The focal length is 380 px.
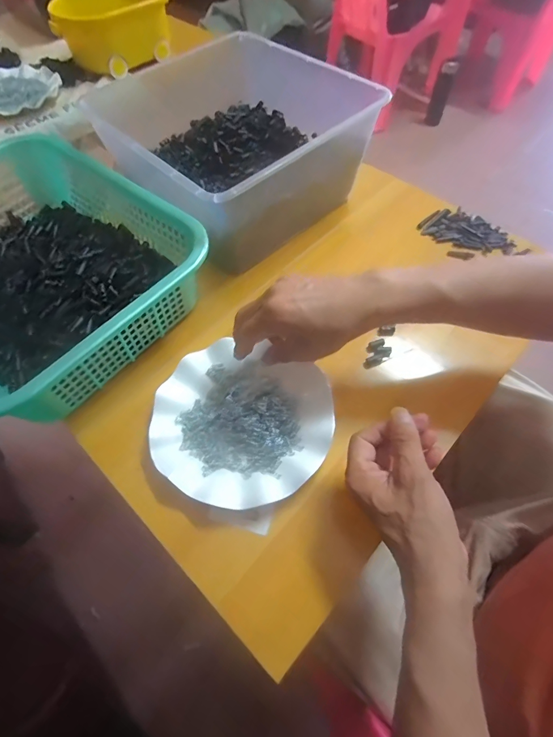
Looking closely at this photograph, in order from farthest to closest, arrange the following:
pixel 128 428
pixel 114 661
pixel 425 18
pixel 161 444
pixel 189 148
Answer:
pixel 425 18 → pixel 114 661 → pixel 189 148 → pixel 128 428 → pixel 161 444

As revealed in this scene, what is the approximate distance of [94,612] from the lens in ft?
2.43

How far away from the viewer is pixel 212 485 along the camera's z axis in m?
0.36

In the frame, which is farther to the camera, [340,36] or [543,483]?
[340,36]

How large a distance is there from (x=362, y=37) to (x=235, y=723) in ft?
6.71

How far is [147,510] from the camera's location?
1.205 ft

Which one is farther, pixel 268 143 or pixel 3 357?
pixel 268 143

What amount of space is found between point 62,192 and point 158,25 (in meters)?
0.52

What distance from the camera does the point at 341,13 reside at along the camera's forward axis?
1.43 meters

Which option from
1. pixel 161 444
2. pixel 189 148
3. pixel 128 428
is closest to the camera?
pixel 161 444

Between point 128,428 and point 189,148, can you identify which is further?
point 189,148

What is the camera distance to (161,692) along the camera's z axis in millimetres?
679

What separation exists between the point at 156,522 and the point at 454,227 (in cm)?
53.8

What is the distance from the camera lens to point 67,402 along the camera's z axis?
0.40 meters

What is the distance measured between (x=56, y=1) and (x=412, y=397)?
98.7 centimetres

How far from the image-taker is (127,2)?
2.560 feet

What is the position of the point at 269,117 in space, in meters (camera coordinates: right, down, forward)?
(-0.010, -0.400, 0.607)

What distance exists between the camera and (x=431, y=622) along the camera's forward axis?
0.814 ft

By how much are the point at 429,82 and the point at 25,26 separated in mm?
1604

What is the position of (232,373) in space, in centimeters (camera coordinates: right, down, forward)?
(-4.9, 0.6, 42.9)

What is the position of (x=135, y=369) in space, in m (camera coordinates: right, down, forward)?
(-0.171, 0.001, 0.462)

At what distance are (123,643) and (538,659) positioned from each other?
2.345ft

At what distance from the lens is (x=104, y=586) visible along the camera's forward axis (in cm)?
78.6
